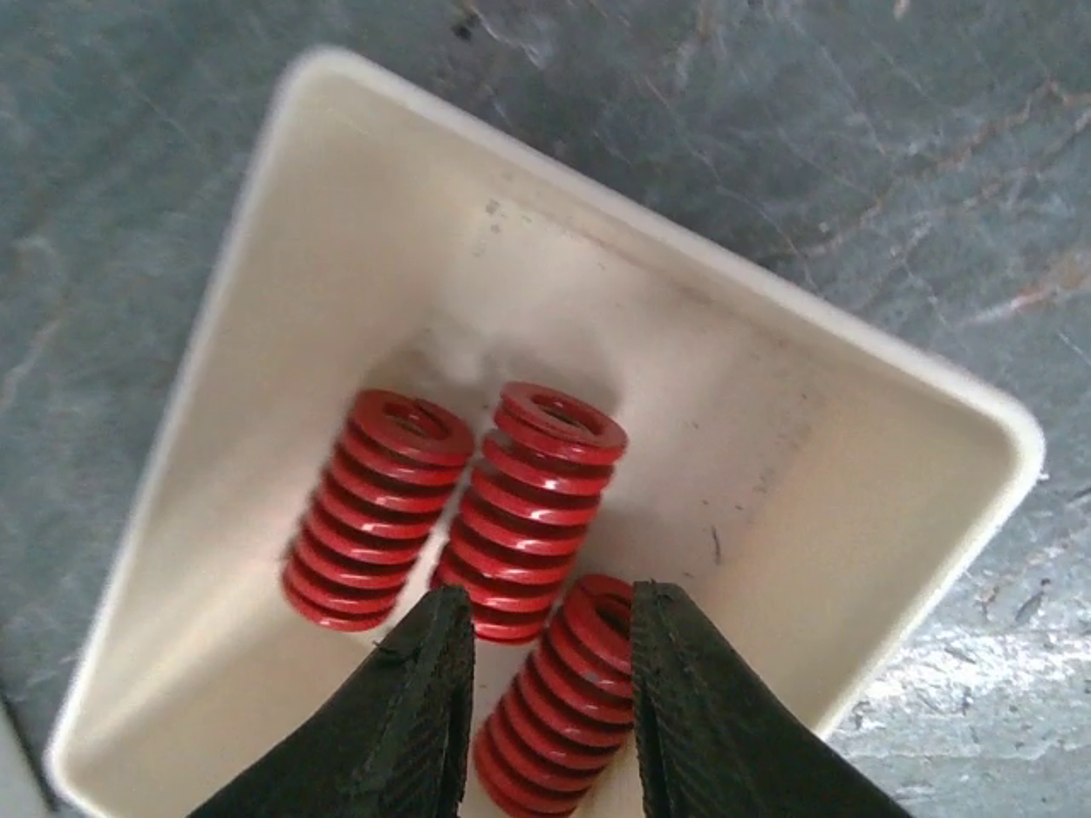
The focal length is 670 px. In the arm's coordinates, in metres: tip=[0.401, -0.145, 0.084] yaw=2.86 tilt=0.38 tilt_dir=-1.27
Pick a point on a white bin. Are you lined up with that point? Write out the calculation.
White bin: pixel (415, 254)
Going straight down, the gripper lands at: (626, 515)
Gap right in the picture ≈ -0.043 m
Gap up in the picture ≈ 0.062 m
Picture right, in the arm's axes = (cos(yaw), sin(yaw)) = (cos(2.86), sin(2.86)) = (-0.961, 0.278)
Picture up, in the arm's axes = (-sin(yaw), cos(yaw)) = (-0.278, -0.961)
Move = gap right × picture right + gap up × picture up = -0.043 × (-0.961, 0.278) + 0.062 × (-0.278, -0.961) = (0.024, -0.072) m
Target = tip + move = (0.401, -0.145) + (0.024, -0.072) = (0.425, -0.217) m
Distance to move = √(0.024² + (-0.072)²) = 0.076 m
Lined up (within 0.02 m)? 0.076 ≥ 0.02, so no
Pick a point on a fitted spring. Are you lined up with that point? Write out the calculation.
Fitted spring: pixel (551, 452)
Going straight down, the gripper lands at: (626, 515)
Gap right in the picture ≈ -0.011 m
Gap up in the picture ≈ 0.022 m
Picture right, in the arm's axes = (cos(yaw), sin(yaw)) = (cos(2.86), sin(2.86)) = (-0.961, 0.278)
Picture up, in the arm's axes = (-sin(yaw), cos(yaw)) = (-0.278, -0.961)
Move = gap right × picture right + gap up × picture up = -0.011 × (-0.961, 0.278) + 0.022 × (-0.278, -0.961) = (0.004, -0.024) m
Target = tip + move = (0.401, -0.145) + (0.004, -0.024) = (0.405, -0.169) m
Distance to move = √(0.004² + (-0.024)²) = 0.024 m
Lined up (within 0.02 m)? 0.024 ≥ 0.02, so no
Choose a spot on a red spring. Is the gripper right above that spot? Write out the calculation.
Red spring: pixel (403, 450)
Going straight down, the gripper lands at: (626, 515)
Gap right in the picture ≈ -0.044 m
Gap up in the picture ≈ 0.020 m
Picture right, in the arm's axes = (cos(yaw), sin(yaw)) = (cos(2.86), sin(2.86)) = (-0.961, 0.278)
Picture up, in the arm's axes = (-sin(yaw), cos(yaw)) = (-0.278, -0.961)
Move = gap right × picture right + gap up × picture up = -0.044 × (-0.961, 0.278) + 0.020 × (-0.278, -0.961) = (0.037, -0.031) m
Target = tip + move = (0.401, -0.145) + (0.037, -0.031) = (0.438, -0.176) m
Distance to move = √(0.037² + (-0.031)²) = 0.048 m
Lined up (within 0.02 m)? 0.048 ≥ 0.02, so no
